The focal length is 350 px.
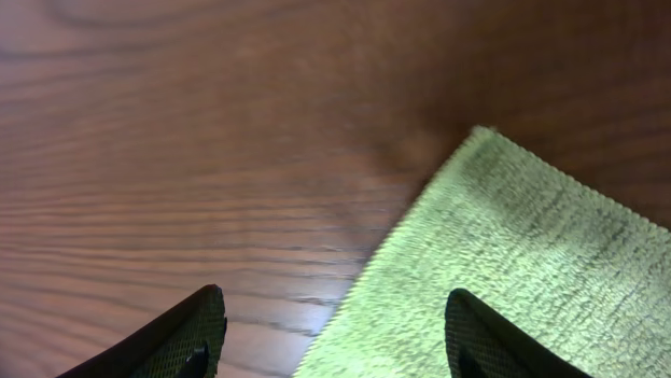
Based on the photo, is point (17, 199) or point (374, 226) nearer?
point (374, 226)

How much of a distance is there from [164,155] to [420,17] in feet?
0.473

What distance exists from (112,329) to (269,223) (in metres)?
0.136

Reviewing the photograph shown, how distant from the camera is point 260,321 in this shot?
0.562ft

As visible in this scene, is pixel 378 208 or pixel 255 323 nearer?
pixel 378 208

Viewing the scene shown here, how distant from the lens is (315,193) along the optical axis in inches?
6.14

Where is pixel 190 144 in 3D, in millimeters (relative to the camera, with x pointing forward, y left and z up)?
(180, 75, 23)

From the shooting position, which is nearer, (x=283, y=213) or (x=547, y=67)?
(x=547, y=67)

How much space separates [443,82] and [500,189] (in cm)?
4.5

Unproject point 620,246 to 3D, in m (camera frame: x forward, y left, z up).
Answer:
(0.116, -0.095, -0.019)

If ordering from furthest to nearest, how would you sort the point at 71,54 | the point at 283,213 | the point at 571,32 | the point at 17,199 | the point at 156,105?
the point at 17,199 → the point at 71,54 → the point at 156,105 → the point at 283,213 → the point at 571,32

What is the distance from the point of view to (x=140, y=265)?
199mm

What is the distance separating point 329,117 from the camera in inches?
5.95

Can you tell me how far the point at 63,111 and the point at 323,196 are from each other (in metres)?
0.184

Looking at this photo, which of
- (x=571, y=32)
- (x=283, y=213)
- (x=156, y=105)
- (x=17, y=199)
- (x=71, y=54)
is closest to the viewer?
(x=571, y=32)

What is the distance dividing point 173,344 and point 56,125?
0.222 m

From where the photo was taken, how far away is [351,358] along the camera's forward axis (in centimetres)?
15.4

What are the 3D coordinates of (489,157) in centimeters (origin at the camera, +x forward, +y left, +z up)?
(12.9, -5.7, 1.2)

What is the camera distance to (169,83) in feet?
0.598

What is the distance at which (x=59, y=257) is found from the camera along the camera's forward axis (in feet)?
0.743

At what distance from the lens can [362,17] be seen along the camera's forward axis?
0.142 m

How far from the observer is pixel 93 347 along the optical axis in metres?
0.220

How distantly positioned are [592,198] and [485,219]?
0.035 meters
